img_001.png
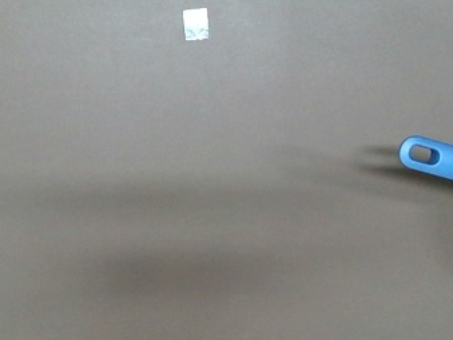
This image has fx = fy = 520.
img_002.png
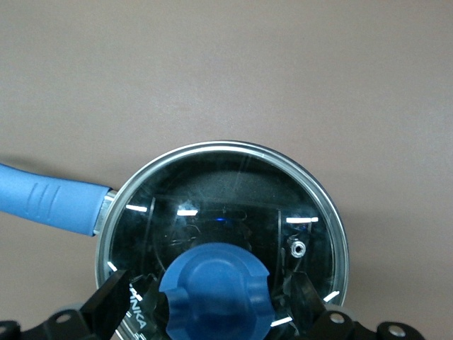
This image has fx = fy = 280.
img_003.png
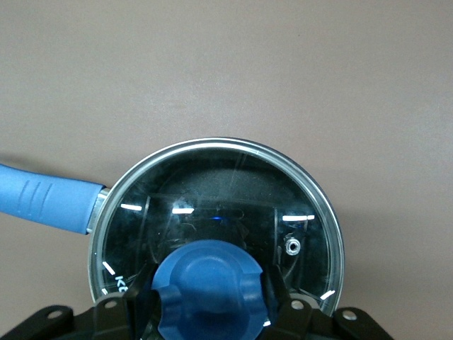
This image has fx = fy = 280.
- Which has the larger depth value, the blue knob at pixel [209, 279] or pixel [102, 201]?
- pixel [102, 201]
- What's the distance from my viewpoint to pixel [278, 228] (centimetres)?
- 18.6 centimeters
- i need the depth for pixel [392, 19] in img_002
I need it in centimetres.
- 25.3 centimeters
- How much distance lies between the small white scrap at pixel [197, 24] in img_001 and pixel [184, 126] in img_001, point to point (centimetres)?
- 10.4 centimeters
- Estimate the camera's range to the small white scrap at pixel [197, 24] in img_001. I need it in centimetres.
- 53.0 centimeters
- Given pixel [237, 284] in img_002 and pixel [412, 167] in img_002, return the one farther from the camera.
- pixel [412, 167] in img_002
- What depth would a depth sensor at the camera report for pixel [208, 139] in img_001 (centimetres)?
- 54.9 centimeters
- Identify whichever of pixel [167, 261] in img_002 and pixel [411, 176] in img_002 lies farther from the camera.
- pixel [411, 176] in img_002
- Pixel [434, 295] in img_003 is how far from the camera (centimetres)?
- 26.2 centimeters
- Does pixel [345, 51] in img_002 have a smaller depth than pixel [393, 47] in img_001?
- yes
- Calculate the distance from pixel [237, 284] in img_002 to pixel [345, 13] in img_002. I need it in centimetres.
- 25.8 centimeters
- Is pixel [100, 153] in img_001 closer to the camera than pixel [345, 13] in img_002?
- no
